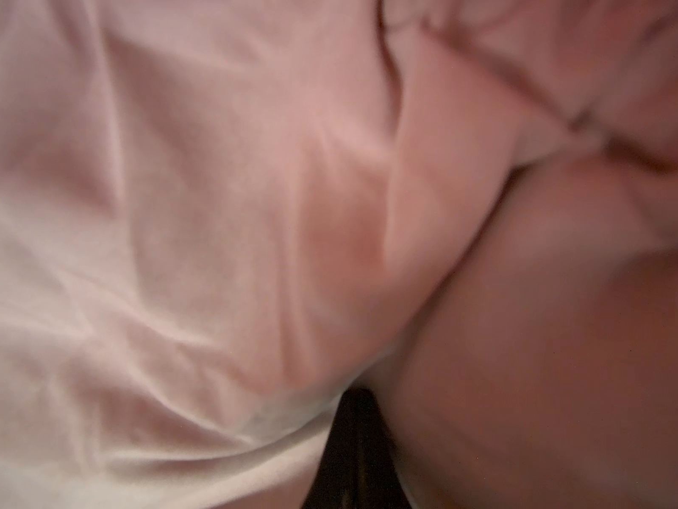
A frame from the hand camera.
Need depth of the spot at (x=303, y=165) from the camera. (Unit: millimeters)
That's 81 millimetres.
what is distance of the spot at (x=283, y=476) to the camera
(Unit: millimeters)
103 millimetres or so.
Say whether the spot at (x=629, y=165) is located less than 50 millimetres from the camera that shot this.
No
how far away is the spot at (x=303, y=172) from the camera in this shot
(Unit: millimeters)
I'd say 81 millimetres.
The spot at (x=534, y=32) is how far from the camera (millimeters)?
Looks like 63 millimetres.
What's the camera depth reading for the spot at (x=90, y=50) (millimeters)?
Approximately 95 millimetres.
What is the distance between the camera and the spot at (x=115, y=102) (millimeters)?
Close to 91 millimetres.
